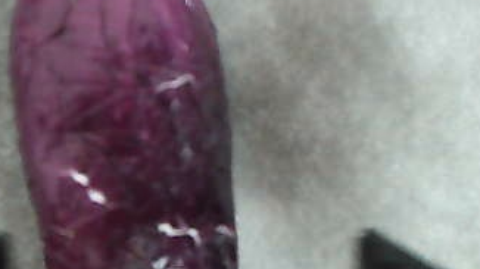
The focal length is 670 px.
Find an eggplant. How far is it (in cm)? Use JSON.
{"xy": [130, 252], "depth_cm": 11.0}
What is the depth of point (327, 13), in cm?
15.2
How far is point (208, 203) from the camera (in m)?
0.116
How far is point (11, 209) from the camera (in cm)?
14.7
